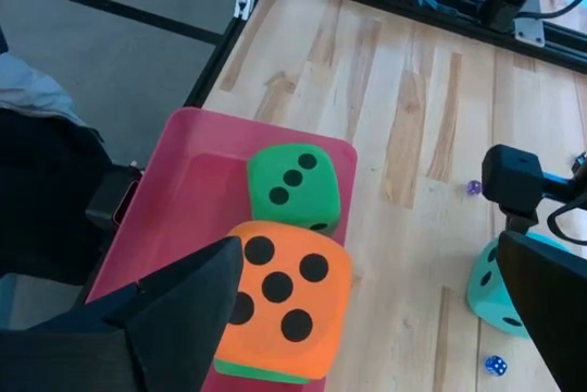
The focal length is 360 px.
Q: Suppose something hits the green die seen at column 292, row 178 on the side next to the tiny blue die seen at column 495, row 364. Does the green die seen at column 292, row 178 move left or right in the image?
A: Left.
Q: If something struck the tiny blue die seen at column 495, row 364 on its right as seen in the photo, would the tiny blue die seen at column 495, row 364 move toward the middle or the edge of the frame?
A: The middle.
Q: Turn this picture upside down. Is the orange die seen at column 283, row 332 then on the right or left of the teal die seen at column 490, row 304?
A: Right.
Q: If this photo were flipped left-to-right, would the orange die seen at column 283, row 332 be to the left or right of the teal die seen at column 490, row 304?
A: Right.
Q: If the items were numbered upward starting from the bottom of the picture, which of the green die seen at column 292, row 178 or the orange die seen at column 283, row 332 gets the larger number?
A: The green die.
Q: When laying out callouts, which side of the green die seen at column 292, row 178, right or left, is nearer the gripper?
A: Right.
